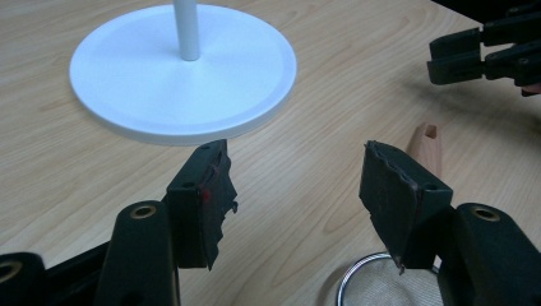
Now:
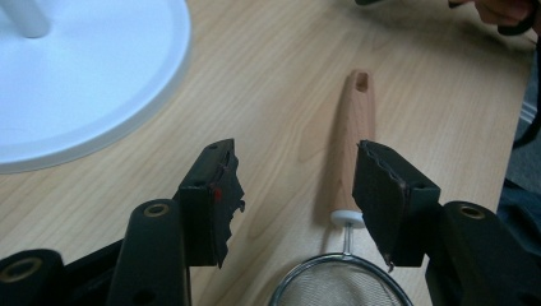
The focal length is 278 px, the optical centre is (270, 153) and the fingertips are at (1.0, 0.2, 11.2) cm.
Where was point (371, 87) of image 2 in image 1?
[439, 137]
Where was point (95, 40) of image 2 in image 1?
[228, 67]
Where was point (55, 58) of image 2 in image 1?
[200, 75]
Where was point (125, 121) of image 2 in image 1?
[240, 125]
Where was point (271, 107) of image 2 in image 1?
[351, 138]
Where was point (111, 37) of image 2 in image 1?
[240, 68]
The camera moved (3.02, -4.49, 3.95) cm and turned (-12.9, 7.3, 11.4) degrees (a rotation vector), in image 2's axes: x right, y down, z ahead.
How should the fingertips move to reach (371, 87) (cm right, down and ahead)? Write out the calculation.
Same point in image 1: (439, 137)
Lens distortion: small
With the camera's turn undone = (439, 137) rotated by (12.9, -7.3, -11.4) degrees = (389, 46)
Disparity in y = 46 − 87 = -41 px
Pixels from centre = 46 − 153 = -107 px
Depth = (focal length × move down − pixels from centre × move ahead) ÷ disparity = (278 × (-4.49) − (-107) × 3.95) ÷ (-41) = (-1248.22 − (-422.65)) ÷ (-41) = -825.57 ÷ (-41) = 20.1 cm
Right of the camera = (x − centre x) × depth ÷ focal length = (371 − 270) × 20.1 ÷ 278 = 7.3 cm
Down from the camera = (y − centre y) × depth ÷ focal length = (87 − 153) × 20.1 ÷ 278 = -4.8 cm
From the fingertips = (right, down, depth) − fingertips = (7.3, -4.8, 20.1) − (1.0, 0.2, 11.2) = (6.3, -5.0, 8.9) cm
Would closing now pinch that exact spot? no
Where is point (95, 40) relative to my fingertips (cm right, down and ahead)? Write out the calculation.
Same point in image 1: (228, 67)
Lens distortion: small
With the camera's turn undone = (228, 67) rotated by (12.9, -7.3, -11.4) degrees = (159, 4)
Disparity in x = 159 − 95 = 64 px
Pixels from centre = 159 − 270 = -111 px
Depth = (focal length × move right − pixels from centre × move ahead) ÷ disparity = (278 × 3.02 − (-111) × 3.95) ÷ 64 = (839.56 − (-438.45)) ÷ 64 = 1278.01 ÷ 64 = 20.0 cm
Right of the camera ≈ -12.8 cm
Down from the camera ≈ -8.2 cm
From the fingertips = (right, down, depth) − fingertips = (-12.8, -8.2, 20.0) − (1.0, 0.2, 11.2) = (-13.8, -8.4, 8.8) cm
Would closing now pinch that exact spot? no
